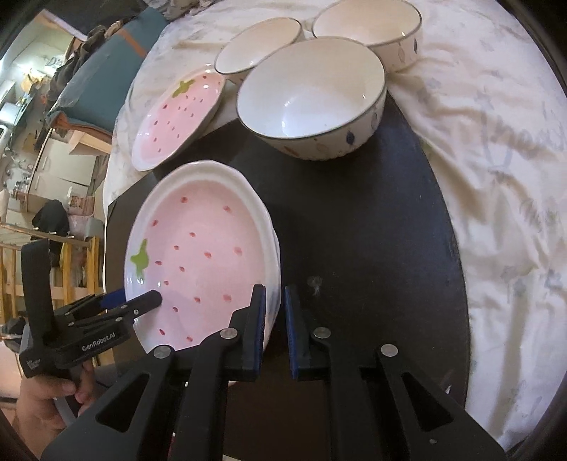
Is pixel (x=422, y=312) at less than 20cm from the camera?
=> Yes.
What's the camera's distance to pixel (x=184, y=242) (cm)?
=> Pixel (x=184, y=242) sits about 19.7cm away.
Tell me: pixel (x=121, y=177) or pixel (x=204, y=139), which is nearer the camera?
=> Pixel (x=204, y=139) is closer.
